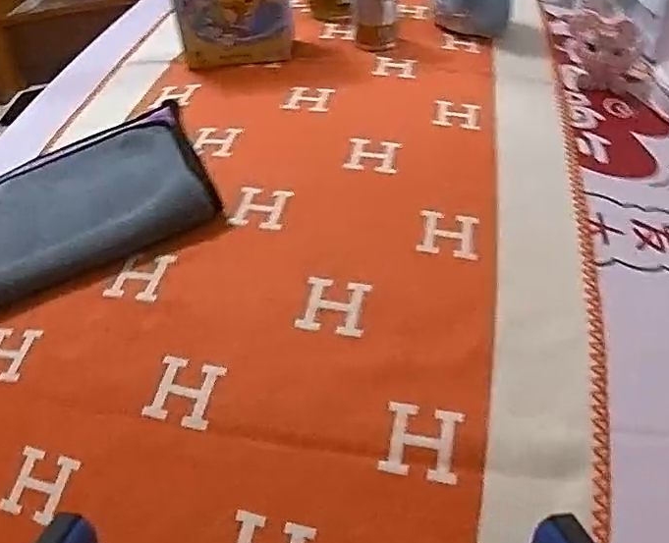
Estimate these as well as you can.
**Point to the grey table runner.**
Grey table runner not visible.

**Depth reading at the point at (x=398, y=372)? In mm, please. Roughly is fine.**
365 mm.

**Please report the distance between the lens and the orange runner at (x=311, y=227). In mm, please. Roughly is fine.**
462 mm.

**The point at (x=382, y=41) closer than the point at (x=497, y=299)? Reply YES or NO.**
NO.

